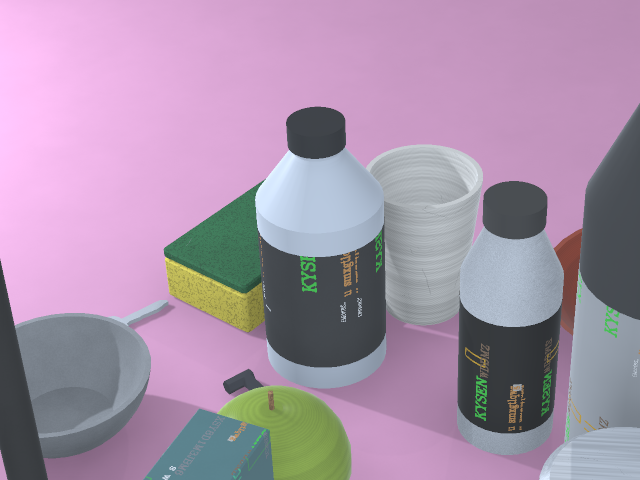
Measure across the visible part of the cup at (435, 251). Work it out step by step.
Real size ~ 10.2 cm
Opposite edges: (420, 144), (445, 320)
Size in the image = sqrt((445 - 420)**2 + (320 - 144)**2) = 178 px
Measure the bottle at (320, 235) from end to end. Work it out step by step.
Real size ~ 15.6 cm
Opposite edges: (316, 107), (325, 387)
Size in the image = sqrt((325 - 316)**2 + (387 - 107)**2) = 280 px
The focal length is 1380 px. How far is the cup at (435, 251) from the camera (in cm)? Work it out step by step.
Distance = focal length * real size / size in the image = 1380 * 10.2 / 178 = 79.1 cm
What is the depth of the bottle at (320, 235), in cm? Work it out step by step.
Distance = focal length * real size / size in the image = 1380 * 15.6 / 280 = 76.9 cm
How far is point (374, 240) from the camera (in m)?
0.715
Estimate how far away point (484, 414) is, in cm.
69.5
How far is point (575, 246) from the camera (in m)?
0.817
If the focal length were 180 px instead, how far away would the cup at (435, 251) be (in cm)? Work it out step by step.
Distance = focal length * real size / size in the image = 180 * 10.2 / 178 = 10.3 cm
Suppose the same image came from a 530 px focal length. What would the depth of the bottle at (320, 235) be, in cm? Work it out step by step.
Distance = focal length * real size / size in the image = 530 * 15.6 / 280 = 29.5 cm
